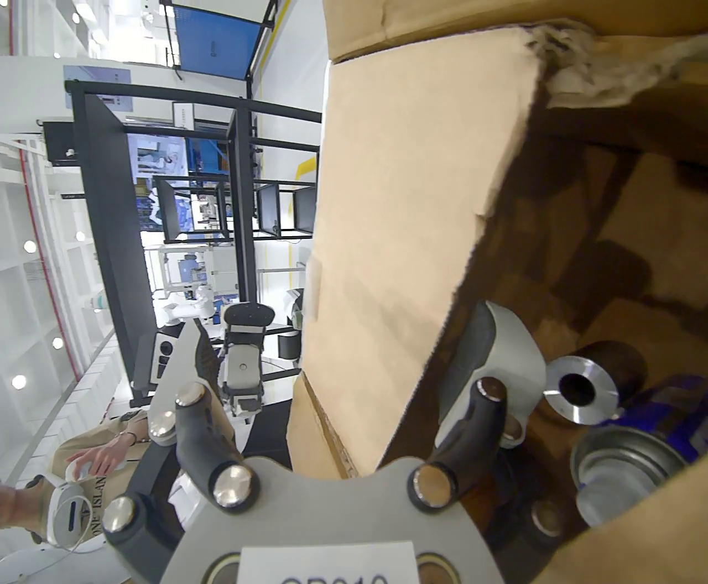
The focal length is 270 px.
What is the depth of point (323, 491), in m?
0.060
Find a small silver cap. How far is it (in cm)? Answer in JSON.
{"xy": [119, 514], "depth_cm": 6.0}
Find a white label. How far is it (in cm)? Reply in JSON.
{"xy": [372, 562], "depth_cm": 5.3}
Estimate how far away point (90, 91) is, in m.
0.486
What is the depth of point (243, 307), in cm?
31.0
